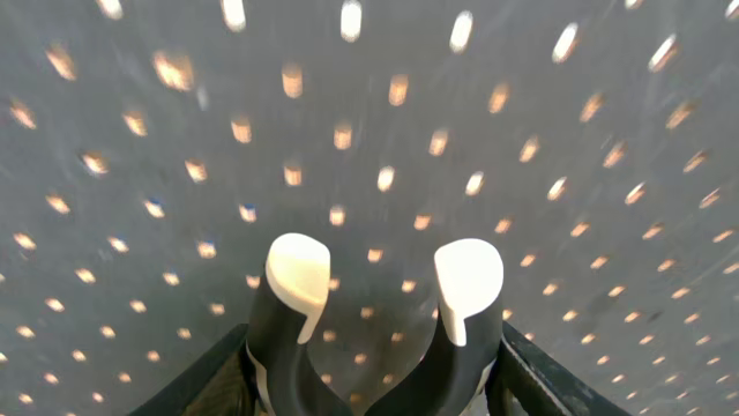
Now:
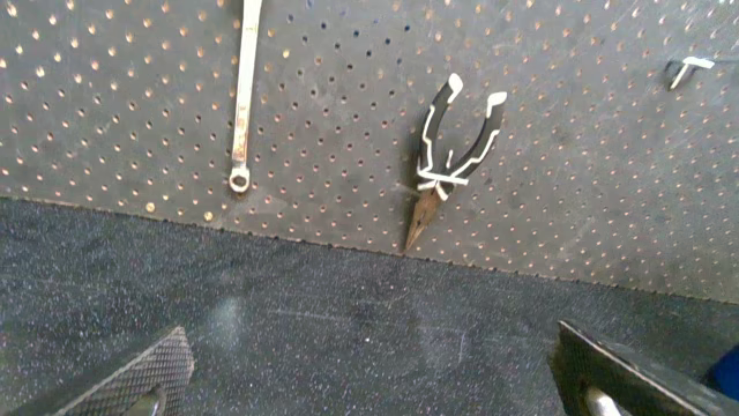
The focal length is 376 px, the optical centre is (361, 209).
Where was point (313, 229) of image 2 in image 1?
out of view
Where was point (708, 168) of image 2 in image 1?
out of view
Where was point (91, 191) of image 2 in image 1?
out of view
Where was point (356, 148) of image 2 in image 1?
out of view
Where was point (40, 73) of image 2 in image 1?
out of view
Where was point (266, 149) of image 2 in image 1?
out of view
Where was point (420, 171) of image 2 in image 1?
out of view
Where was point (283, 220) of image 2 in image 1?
out of view
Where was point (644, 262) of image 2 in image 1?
out of view
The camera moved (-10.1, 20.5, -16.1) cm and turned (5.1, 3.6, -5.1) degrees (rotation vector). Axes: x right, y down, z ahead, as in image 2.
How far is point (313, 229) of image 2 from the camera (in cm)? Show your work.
Match in image 1: out of view, so can't triangulate
Depth by eye: about 37.1 cm
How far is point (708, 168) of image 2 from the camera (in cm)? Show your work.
Match in image 1: out of view, so can't triangulate
Depth by eye: about 36.5 cm
